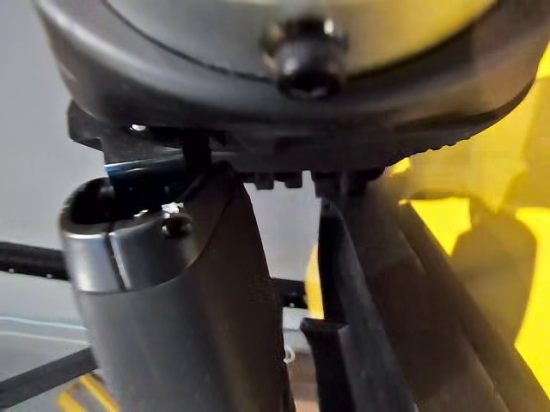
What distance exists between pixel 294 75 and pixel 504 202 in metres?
0.106

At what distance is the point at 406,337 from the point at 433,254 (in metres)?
0.059

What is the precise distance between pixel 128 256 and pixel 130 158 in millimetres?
28

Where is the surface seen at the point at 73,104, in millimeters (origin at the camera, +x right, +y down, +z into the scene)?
(-50, -26, 63)

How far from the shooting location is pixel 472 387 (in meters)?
0.073

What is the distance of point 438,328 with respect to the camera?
8.4 centimetres

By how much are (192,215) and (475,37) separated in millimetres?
66

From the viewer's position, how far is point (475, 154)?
11.9 cm

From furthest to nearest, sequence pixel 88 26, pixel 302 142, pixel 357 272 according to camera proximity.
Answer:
pixel 357 272, pixel 302 142, pixel 88 26

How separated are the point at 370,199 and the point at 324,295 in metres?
0.052

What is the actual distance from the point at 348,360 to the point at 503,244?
0.077 metres

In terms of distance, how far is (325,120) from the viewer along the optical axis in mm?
58

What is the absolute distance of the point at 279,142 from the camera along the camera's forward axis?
69mm

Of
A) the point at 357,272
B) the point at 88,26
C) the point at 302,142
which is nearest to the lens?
the point at 88,26

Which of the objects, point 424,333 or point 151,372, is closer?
point 151,372

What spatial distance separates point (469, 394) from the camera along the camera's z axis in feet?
0.238

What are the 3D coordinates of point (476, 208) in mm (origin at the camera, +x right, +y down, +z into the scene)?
(87, -1, 115)

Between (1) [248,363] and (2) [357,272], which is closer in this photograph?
(1) [248,363]

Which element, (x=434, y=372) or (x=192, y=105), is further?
(x=434, y=372)

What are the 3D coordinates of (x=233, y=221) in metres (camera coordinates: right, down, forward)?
(-0.013, 0.003, 0.070)

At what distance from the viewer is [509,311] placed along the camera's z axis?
9.5 cm

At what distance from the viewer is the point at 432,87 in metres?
0.054

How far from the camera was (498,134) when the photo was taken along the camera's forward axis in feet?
0.358
